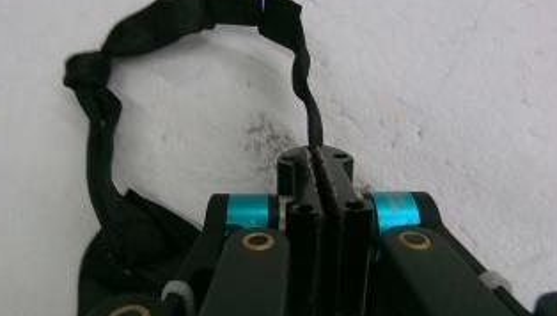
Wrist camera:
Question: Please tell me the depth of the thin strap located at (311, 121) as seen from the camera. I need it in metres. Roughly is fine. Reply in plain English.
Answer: It's 0.13 metres away.

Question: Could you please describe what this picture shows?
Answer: A black robotic gripper with bright blue cylindrical parts has its jaws closed together at the end of a knotted black strap, above a whitish surface with a dark smudge.

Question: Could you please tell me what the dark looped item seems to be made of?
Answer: It seems to be made of fabric.

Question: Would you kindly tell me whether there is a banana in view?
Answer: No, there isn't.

